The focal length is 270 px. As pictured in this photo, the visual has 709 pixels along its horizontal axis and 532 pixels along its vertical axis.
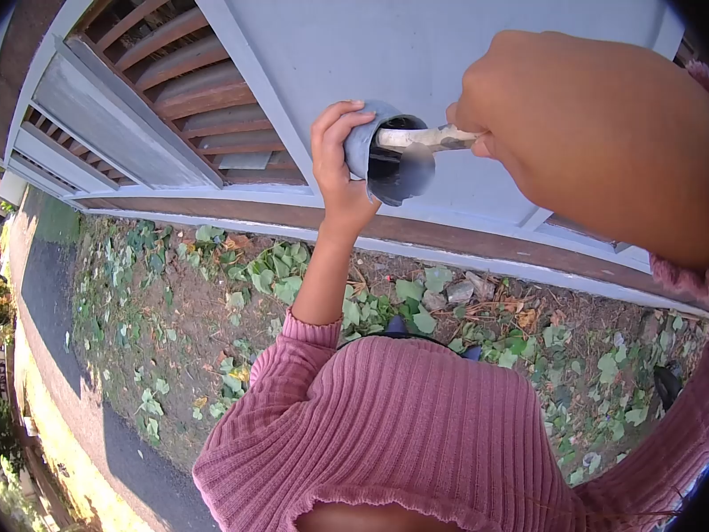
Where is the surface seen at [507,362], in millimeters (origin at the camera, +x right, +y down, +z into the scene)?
(771, 477, 1152)

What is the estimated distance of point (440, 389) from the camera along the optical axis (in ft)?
0.696

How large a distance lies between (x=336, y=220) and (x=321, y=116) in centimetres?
10.3

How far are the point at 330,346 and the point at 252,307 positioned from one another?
1173mm

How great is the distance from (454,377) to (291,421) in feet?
0.493

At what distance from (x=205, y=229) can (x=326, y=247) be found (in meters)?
1.399

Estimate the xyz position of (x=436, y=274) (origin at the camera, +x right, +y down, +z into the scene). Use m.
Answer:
(0.390, 0.042, 1.261)

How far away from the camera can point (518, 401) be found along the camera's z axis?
195 mm

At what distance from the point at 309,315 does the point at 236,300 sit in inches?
48.99

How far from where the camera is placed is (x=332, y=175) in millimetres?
214

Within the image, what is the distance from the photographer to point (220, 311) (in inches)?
55.09

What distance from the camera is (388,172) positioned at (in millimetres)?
228

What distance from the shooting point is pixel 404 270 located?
1274 millimetres

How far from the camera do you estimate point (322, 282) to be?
308mm

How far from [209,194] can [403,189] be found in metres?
0.978

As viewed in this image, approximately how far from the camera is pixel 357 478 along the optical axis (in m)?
0.135

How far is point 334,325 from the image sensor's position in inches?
13.57

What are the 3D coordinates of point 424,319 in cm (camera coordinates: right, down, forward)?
(33.0, 24.9, 123.8)
